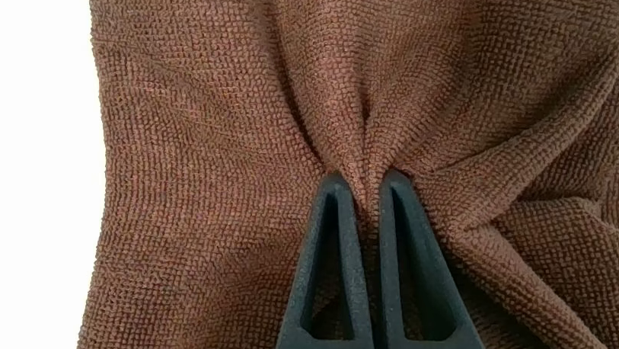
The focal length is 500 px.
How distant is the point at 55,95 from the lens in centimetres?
14.2

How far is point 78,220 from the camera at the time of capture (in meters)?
0.138

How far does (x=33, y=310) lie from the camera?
13.4cm

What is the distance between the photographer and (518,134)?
0.420 ft

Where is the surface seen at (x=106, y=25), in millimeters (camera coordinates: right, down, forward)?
(-54, -39, 135)

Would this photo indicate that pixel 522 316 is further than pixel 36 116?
No

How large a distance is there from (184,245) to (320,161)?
0.139 ft

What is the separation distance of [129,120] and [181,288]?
0.047 metres

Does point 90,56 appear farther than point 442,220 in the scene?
Yes

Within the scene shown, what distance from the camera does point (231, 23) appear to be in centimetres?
13.2

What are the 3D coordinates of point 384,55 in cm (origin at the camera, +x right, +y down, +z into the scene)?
(2.0, -3.1, 13.3)

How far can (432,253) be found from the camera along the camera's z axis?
103 millimetres

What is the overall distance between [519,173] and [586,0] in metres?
0.043

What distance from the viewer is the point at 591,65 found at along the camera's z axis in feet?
0.408

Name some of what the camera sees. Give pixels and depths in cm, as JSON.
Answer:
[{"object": "towel", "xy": [253, 81], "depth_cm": 13.4}]

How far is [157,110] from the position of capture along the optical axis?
0.134 metres

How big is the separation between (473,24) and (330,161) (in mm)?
50
